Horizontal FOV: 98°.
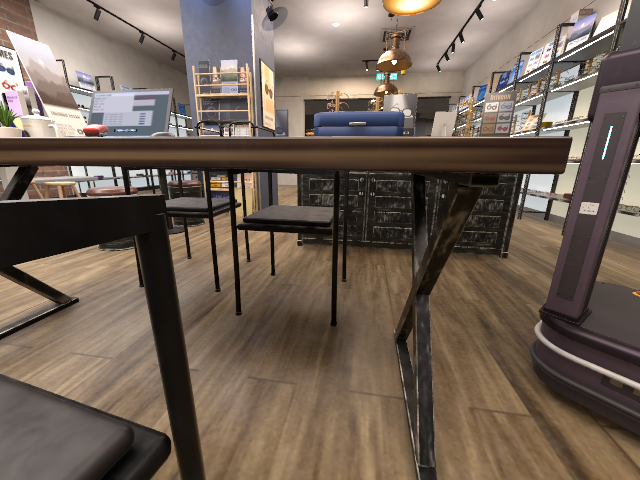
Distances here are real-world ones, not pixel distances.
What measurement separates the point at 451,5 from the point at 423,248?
5479 mm

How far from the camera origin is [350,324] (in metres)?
1.284

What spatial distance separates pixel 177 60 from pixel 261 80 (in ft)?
16.342

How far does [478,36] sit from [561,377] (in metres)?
6.844

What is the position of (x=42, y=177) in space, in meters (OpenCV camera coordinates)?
(-4.376, -0.986, 4.357)

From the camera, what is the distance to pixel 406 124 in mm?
2120

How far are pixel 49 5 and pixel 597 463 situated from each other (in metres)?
7.821

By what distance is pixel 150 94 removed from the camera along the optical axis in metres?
1.125

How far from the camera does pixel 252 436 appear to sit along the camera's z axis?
0.755 meters

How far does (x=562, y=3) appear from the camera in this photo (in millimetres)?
3730

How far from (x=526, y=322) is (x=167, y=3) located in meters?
6.276

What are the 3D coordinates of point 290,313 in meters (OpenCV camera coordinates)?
(-0.146, 0.365, 1.371)

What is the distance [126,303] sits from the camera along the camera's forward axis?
4.746 ft

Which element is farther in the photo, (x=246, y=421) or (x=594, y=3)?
(x=594, y=3)

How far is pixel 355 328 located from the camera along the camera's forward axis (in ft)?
4.114

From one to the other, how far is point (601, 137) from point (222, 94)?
3.746 m

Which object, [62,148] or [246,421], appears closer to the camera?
[62,148]

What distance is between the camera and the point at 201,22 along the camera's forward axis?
11.244 feet

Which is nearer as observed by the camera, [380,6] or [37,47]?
[37,47]

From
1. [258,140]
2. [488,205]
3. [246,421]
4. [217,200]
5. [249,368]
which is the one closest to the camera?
[258,140]

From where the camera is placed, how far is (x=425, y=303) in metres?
0.787

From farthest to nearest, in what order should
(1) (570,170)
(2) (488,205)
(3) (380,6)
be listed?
(3) (380,6) → (1) (570,170) → (2) (488,205)

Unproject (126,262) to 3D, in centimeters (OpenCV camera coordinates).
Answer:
(-141.8, 16.5, 202.5)
